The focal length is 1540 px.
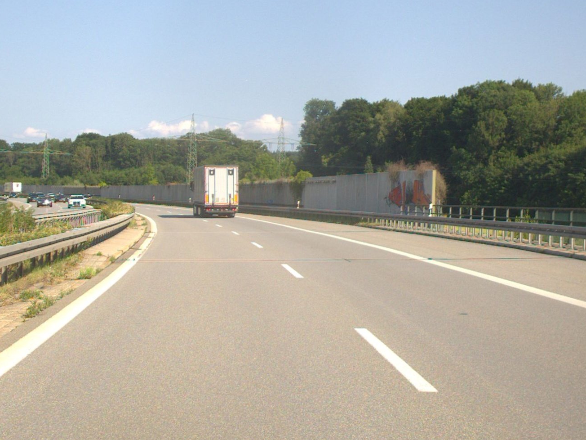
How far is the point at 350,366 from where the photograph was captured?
46.2 feet

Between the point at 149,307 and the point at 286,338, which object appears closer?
the point at 286,338

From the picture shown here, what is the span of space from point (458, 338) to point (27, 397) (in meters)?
6.43

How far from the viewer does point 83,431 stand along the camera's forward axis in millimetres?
10074

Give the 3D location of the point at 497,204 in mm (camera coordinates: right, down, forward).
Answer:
(7996, -585, 60447)

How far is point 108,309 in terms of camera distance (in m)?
20.6

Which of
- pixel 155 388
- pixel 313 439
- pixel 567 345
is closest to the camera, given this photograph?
pixel 313 439

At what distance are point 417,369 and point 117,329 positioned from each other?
16.8 ft

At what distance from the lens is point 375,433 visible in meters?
10.1

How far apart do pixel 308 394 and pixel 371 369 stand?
191 cm

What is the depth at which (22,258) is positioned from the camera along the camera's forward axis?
22.7 meters

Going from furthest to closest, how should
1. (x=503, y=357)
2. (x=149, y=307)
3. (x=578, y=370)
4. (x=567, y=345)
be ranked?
(x=149, y=307) → (x=567, y=345) → (x=503, y=357) → (x=578, y=370)

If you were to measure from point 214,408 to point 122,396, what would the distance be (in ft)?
3.38

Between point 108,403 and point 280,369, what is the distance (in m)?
2.67

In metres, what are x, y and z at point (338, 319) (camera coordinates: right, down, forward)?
(0.57, 1.25, 19.44)

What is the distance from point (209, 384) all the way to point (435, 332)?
554 centimetres

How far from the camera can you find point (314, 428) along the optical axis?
10331mm

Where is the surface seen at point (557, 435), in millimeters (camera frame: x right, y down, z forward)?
(1718, 1389, 10045)

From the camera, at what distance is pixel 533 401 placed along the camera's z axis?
460 inches

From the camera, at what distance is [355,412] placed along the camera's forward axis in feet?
36.2

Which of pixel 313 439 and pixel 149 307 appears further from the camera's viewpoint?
pixel 149 307

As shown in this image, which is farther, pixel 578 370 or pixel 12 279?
pixel 12 279

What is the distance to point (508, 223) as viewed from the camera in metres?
51.7
